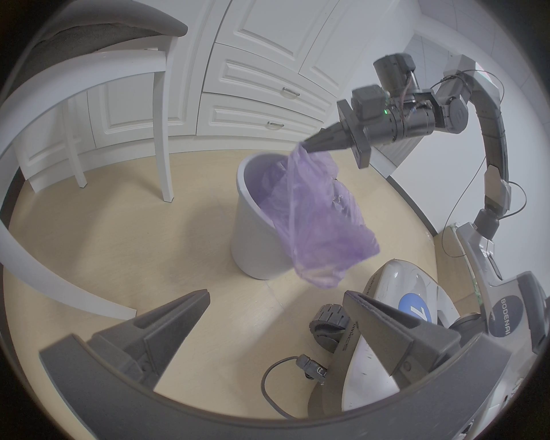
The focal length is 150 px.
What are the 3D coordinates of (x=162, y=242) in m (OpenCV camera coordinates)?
(-0.288, 0.057, 0.323)

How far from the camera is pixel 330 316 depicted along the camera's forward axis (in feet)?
0.875

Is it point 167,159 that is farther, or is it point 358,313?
point 167,159

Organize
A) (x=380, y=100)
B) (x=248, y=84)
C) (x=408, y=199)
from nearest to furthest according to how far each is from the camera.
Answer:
(x=380, y=100) < (x=248, y=84) < (x=408, y=199)

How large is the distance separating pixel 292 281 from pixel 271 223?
0.281 metres

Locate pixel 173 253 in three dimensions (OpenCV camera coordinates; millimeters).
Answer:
(-251, 83, 320)

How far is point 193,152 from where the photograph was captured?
1.916 feet

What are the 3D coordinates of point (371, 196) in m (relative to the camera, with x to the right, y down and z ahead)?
(0.817, -0.203, 1.107)

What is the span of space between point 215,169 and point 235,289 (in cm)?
46.7

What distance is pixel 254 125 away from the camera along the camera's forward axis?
643mm

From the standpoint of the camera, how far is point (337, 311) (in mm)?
270

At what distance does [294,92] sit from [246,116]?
0.867 feet

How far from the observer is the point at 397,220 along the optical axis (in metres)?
1.054

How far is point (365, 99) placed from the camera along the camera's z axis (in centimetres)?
12.5

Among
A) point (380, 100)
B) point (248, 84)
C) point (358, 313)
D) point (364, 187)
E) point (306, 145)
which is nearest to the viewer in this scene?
point (358, 313)

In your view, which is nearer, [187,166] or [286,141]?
[187,166]

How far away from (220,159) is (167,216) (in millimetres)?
372

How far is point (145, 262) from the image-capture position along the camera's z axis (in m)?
0.277

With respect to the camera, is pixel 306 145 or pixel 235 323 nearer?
pixel 306 145

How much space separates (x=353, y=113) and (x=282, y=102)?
0.618 m

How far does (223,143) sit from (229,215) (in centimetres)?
41.3

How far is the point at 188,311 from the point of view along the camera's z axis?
0.066 meters

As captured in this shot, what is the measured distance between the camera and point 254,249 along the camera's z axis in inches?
9.89
